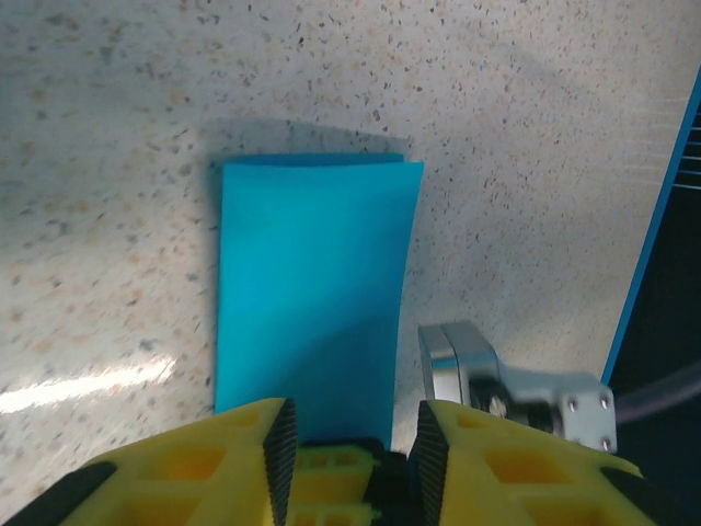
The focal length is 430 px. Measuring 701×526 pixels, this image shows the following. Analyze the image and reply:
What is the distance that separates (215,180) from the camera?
139 millimetres

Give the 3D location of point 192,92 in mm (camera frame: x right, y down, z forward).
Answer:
(-47, -51, 127)

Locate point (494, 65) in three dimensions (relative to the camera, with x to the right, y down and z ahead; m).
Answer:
(0.075, -0.103, 0.222)

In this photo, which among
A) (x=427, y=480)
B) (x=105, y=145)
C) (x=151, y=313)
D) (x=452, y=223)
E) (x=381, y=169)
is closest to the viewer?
(x=427, y=480)

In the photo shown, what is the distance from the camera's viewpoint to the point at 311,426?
194mm

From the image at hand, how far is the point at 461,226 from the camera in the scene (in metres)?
0.24

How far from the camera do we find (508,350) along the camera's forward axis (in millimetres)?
336

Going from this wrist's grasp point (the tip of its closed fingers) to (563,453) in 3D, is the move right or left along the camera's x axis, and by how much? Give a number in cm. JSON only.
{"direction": "right", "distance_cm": 3.2}

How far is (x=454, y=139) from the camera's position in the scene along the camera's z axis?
0.22 m

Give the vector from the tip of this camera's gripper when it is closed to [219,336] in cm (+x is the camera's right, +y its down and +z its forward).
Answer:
(-4.9, -0.7, 6.2)

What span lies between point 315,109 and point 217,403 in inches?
4.58

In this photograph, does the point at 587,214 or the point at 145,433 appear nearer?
the point at 145,433

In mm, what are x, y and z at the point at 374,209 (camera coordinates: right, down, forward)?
(10, -23, 186)

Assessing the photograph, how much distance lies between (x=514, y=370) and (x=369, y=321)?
0.254 ft

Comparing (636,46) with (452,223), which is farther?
(636,46)

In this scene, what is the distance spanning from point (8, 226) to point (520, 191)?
265mm

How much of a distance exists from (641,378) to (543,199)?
1.436 ft

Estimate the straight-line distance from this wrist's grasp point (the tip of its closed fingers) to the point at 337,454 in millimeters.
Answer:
104

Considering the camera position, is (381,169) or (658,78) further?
(658,78)

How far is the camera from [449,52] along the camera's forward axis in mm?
196

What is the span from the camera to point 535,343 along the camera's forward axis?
0.37m

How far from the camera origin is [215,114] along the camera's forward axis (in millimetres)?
133

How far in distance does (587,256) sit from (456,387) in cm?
32.5

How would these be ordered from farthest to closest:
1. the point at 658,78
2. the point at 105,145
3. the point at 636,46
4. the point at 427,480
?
the point at 658,78
the point at 636,46
the point at 105,145
the point at 427,480

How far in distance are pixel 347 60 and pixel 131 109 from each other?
0.265ft

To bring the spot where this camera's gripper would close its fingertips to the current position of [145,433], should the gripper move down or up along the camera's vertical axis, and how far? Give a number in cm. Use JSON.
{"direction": "down", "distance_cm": 2.5}

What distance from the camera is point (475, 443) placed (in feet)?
0.23
